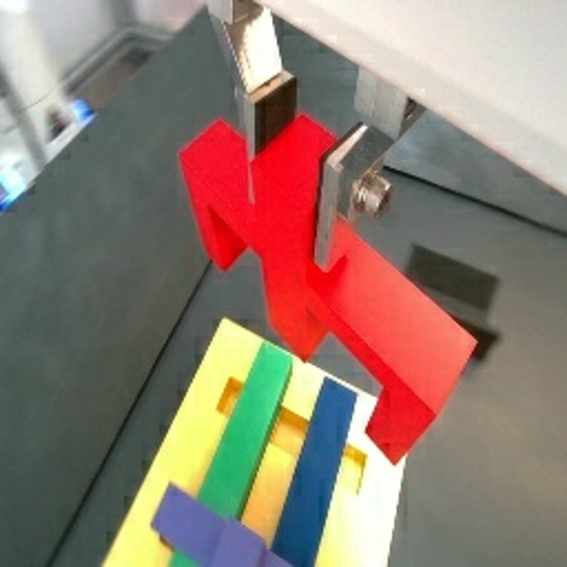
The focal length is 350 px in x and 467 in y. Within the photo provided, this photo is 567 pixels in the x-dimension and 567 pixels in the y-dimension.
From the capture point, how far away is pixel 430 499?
0.376m

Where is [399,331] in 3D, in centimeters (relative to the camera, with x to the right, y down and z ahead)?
(5.3, 1.5, 14.9)

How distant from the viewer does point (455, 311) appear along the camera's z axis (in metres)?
0.478

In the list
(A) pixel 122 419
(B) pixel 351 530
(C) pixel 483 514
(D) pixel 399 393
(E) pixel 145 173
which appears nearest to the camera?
(D) pixel 399 393

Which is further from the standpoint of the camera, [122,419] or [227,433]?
[122,419]

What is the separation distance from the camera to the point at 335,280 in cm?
16.1

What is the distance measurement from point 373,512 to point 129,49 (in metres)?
1.008

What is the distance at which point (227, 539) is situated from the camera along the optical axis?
0.814 feet

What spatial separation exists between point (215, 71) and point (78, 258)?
0.321m

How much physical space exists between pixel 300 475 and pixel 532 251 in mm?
469

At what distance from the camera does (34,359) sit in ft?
1.172

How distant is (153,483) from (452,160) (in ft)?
1.879

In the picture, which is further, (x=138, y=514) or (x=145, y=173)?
(x=145, y=173)

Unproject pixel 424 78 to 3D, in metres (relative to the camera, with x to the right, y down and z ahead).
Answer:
(0.028, -0.030, 0.065)

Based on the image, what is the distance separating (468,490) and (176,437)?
1.052ft

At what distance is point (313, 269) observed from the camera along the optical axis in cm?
16.3

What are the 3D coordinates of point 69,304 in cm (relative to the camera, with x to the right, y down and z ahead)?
(-23.2, 1.6, 38.5)

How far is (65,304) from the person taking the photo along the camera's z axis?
382 millimetres

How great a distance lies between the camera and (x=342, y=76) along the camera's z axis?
2.061 feet

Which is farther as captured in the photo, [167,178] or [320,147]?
[167,178]

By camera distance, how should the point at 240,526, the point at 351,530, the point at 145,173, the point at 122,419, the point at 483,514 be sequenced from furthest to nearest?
the point at 145,173 → the point at 122,419 → the point at 483,514 → the point at 351,530 → the point at 240,526

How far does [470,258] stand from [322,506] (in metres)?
0.388

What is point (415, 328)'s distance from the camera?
0.149 meters
